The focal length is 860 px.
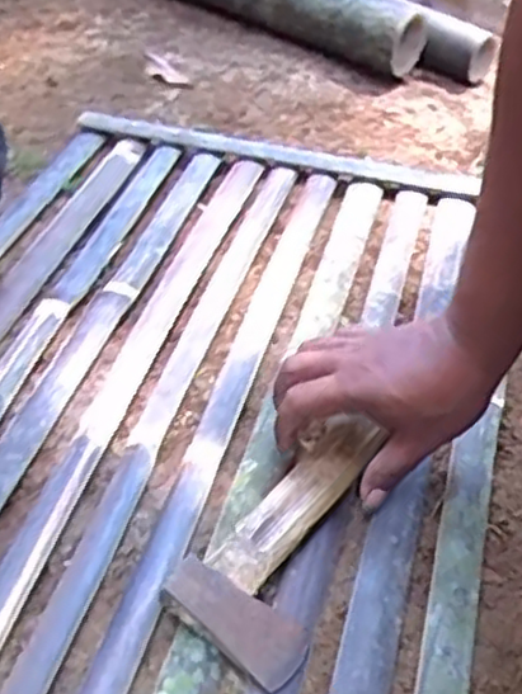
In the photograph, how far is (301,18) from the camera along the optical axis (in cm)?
113.5

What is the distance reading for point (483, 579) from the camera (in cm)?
53.7

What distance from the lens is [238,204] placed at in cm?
84.6

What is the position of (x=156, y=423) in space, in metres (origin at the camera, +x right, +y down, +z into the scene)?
(-0.075, 0.057, 0.613)

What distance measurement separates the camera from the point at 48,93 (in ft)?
3.319

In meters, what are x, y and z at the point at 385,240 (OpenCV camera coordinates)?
(0.114, -0.094, 0.819)

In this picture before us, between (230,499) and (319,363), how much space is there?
0.107 m

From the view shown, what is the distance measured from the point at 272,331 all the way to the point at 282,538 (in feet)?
0.709

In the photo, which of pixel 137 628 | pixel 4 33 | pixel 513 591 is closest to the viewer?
pixel 137 628

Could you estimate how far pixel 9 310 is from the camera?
2.301 feet

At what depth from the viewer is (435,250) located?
804 millimetres

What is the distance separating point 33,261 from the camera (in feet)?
2.482

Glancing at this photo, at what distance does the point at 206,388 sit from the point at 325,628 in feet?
0.722

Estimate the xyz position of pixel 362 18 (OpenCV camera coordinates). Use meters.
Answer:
(0.117, -0.377, 1.070)

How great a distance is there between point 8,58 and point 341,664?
867 millimetres

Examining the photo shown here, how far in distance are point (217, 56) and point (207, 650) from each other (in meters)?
0.845

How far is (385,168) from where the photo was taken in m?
0.926

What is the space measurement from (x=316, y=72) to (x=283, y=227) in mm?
357

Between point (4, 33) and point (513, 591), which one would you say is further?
point (4, 33)

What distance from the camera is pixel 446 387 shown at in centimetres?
51.4

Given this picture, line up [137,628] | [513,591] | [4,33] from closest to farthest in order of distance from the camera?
[137,628] < [513,591] < [4,33]

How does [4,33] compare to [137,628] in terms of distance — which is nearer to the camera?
[137,628]

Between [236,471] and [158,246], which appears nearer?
[236,471]
